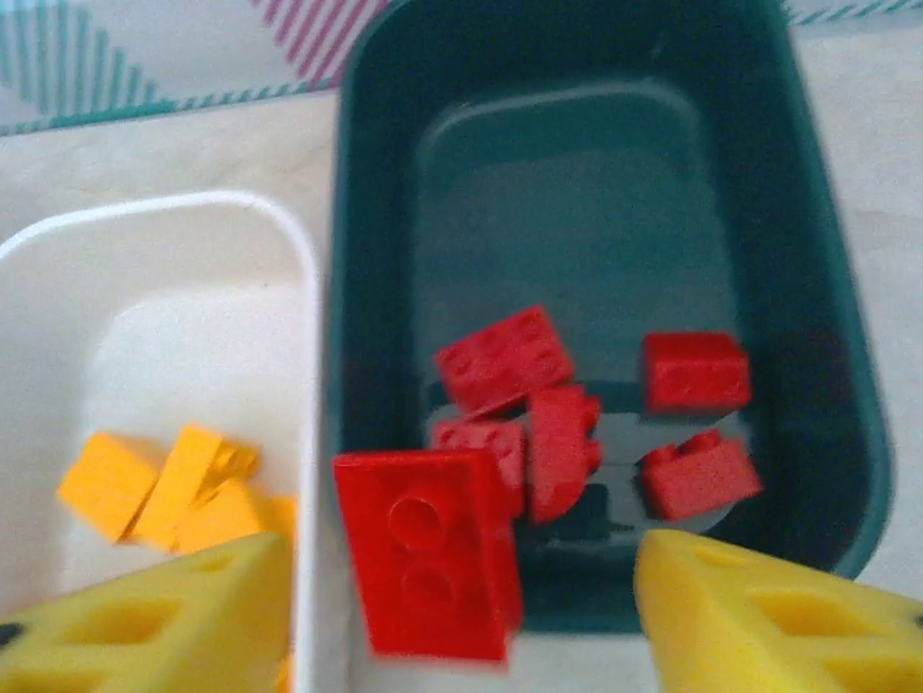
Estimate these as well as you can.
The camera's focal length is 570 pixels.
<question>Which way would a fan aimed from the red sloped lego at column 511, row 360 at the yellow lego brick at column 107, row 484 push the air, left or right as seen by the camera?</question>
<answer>left</answer>
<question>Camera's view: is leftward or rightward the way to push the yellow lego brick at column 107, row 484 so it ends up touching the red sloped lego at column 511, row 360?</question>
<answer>rightward</answer>
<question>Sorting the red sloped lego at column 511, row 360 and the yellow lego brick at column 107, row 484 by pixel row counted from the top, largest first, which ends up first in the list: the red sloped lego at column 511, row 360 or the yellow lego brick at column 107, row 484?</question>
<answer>the yellow lego brick</answer>
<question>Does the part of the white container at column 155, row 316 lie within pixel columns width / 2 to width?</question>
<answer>no</answer>
